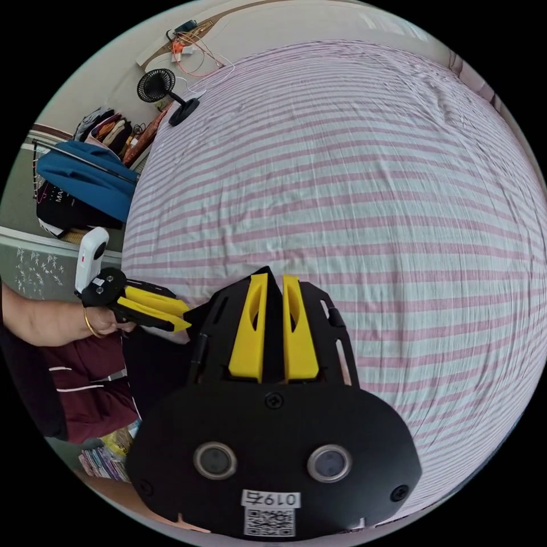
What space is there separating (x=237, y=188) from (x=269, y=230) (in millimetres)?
112

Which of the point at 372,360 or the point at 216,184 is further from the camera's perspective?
the point at 216,184

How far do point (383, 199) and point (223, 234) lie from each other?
0.261 metres

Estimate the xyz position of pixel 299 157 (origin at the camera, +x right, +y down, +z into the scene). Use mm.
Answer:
(40, -201, 221)

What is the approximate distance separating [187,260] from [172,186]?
0.799 feet

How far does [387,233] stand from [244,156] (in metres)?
0.292

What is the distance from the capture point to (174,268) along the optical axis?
307mm

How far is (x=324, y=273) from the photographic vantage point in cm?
20.8

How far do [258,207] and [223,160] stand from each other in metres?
0.172

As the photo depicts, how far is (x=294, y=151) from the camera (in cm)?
22.4

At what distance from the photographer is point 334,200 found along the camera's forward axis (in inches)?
7.97

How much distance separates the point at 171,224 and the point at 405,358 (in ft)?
1.703

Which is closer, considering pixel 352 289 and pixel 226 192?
pixel 352 289

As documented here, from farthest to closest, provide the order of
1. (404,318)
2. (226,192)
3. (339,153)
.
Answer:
(226,192) → (339,153) → (404,318)

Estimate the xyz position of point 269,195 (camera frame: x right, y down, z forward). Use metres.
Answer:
(-0.011, -0.133, 0.238)

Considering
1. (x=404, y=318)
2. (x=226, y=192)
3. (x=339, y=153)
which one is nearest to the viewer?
(x=404, y=318)

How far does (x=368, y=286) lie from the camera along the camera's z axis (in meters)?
0.187

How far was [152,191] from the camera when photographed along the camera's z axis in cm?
37.1

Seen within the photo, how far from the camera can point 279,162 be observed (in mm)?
234

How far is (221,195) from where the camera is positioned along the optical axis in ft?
0.903

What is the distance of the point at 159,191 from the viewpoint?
360 mm

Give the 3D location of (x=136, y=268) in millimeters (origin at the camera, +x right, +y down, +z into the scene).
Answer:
(-425, -27, 374)
